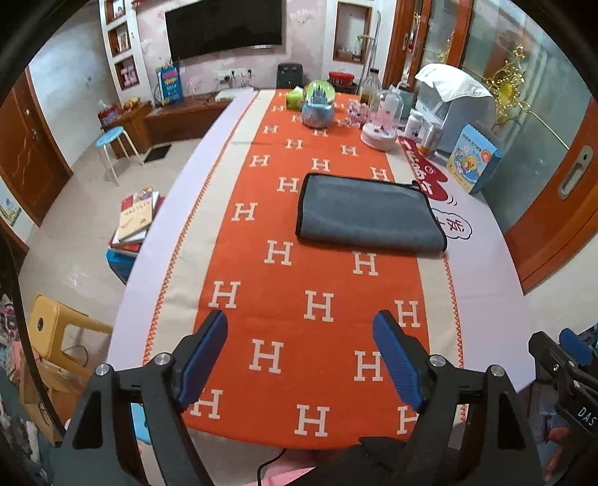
Please determine how far apart the surface at [293, 332] and the surface at [136, 181] are. Don't use digits.

two hundred eleven centimetres

Which lies at a shorter distance from the camera: the surface at [124, 270] or the surface at [261, 436]?

the surface at [261, 436]

Work out how much farther the surface at [120, 153] lies from the camera than the surface at [293, 332] does. Don't use digits.

one hundred forty-eight centimetres

Which is farther from the spot the photo was taken from, the surface at [472, 196] or the surface at [235, 290]?

the surface at [472, 196]

